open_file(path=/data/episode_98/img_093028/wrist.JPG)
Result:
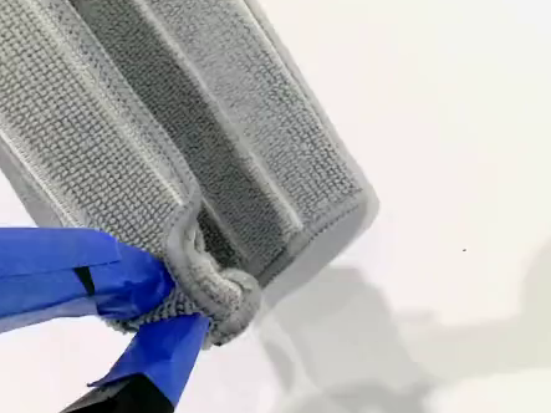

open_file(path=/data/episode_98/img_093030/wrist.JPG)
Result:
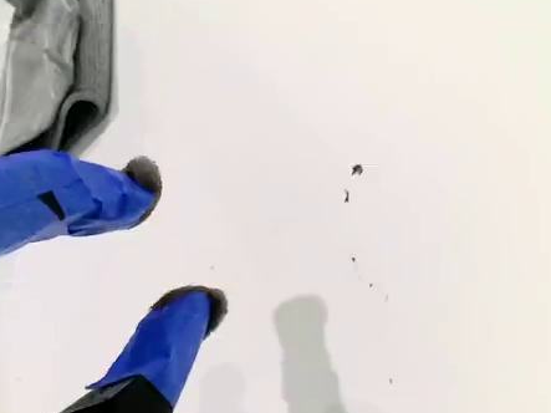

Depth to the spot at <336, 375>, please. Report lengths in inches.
The depth is 5.9 inches.
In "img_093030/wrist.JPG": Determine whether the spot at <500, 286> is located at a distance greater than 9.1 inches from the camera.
No.
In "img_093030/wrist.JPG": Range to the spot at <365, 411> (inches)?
Close to 5.6 inches.
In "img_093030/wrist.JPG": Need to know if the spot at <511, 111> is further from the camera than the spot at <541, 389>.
Yes.
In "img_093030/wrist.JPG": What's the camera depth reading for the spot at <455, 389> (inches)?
5.1 inches, roughly.
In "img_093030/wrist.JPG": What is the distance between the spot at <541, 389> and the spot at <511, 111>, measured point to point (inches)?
I'd say 2.6 inches.
